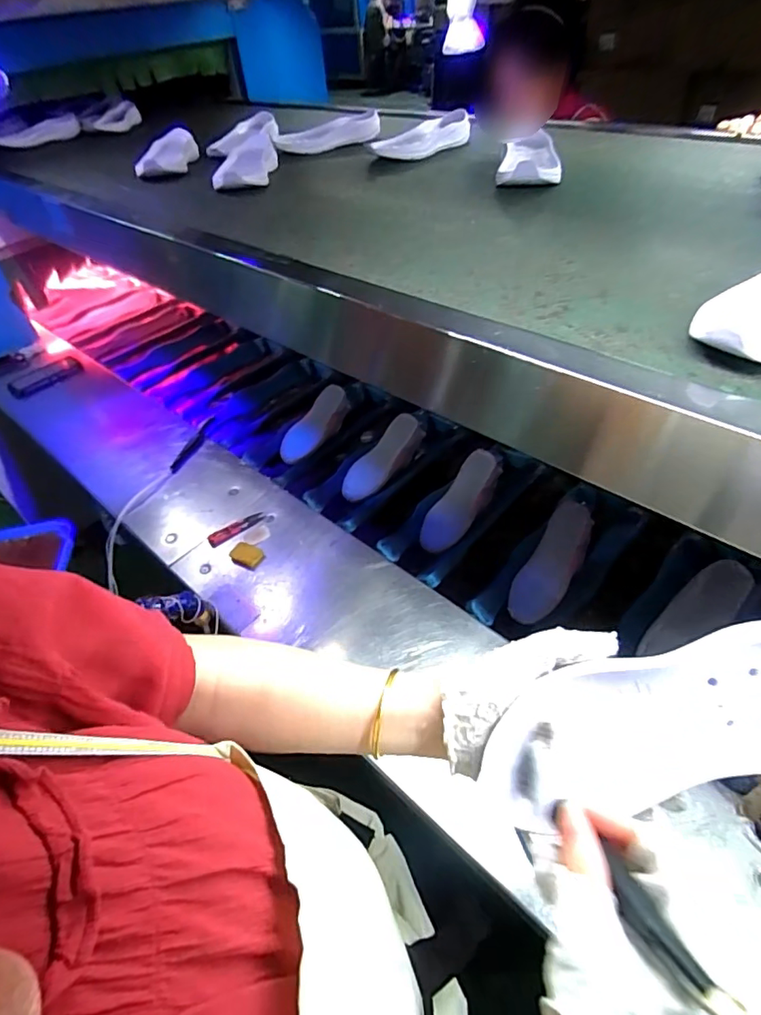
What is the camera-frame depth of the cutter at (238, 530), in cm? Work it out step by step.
Edges: (209, 543), (264, 512)
Actual span across the view ≈ 10.9 cm
Apparent span = √((264 − 209)² + (543 − 512)²) = 63 px
Focal length ≈ 520 px
Depth = focal length × actual span / apparent span = 520 × 10.9 / 63 = 90.0 cm
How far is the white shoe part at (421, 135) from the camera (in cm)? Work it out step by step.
Edges: (372, 151), (469, 117)
Actual span across the view ≈ 19.0 cm
Apparent span = √((469 − 372)² + (151 − 117)²) = 103 px
Depth = focal length × actual span / apparent span = 520 × 19.0 / 103 = 95.9 cm
